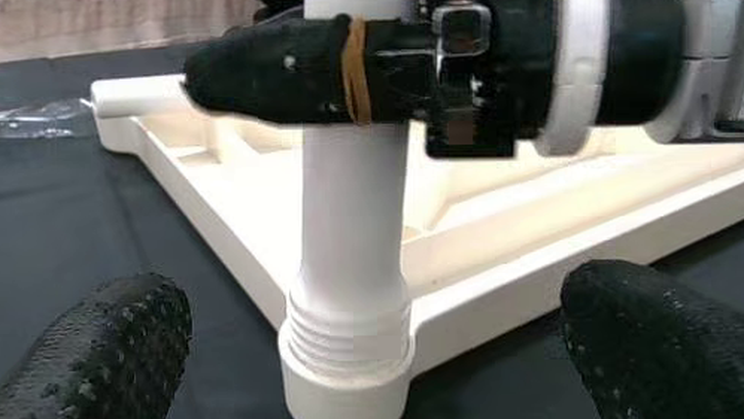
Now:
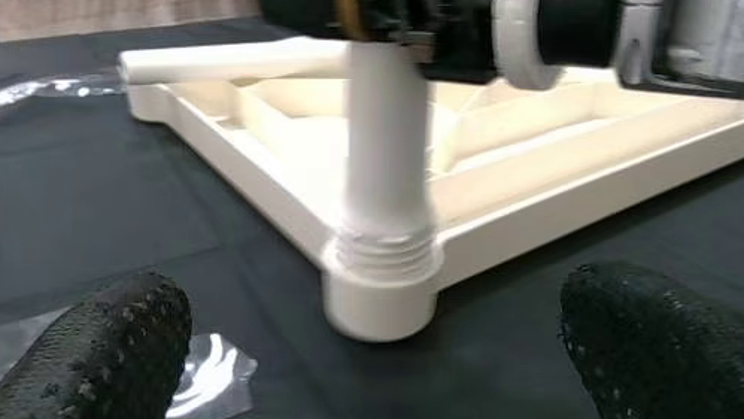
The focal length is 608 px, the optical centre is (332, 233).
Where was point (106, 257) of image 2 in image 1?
[38, 328]
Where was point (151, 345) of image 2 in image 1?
on the gripper
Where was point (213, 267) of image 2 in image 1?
hidden
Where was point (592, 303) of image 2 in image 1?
on the gripper
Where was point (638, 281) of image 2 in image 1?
on the gripper
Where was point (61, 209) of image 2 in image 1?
out of view
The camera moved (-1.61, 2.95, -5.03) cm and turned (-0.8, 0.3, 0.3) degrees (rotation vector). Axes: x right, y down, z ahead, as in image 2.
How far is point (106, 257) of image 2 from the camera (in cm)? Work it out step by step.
Same point in image 1: (38, 328)
Lens distortion: small
With the camera's turn undone = (38, 328) rotated by (0.8, -0.3, -0.3) degrees = (35, 321)
Disparity in x = 35 − 106 = -71 px
Pixels from centre = 35 − 332 = -297 px
Depth = (focal length × move right − pixels from centre × move ahead) / disparity = (608 × (-1.61) − (-297) × (-5.03)) / (-71) = (-978.88 − 1493.91) / (-71) = -2472.79 / (-71) = 34.8 cm
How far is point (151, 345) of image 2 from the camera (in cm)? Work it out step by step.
Same point in image 1: it moves with the camera, so can't triangulate
Estimated depth ≈ 8.3 cm
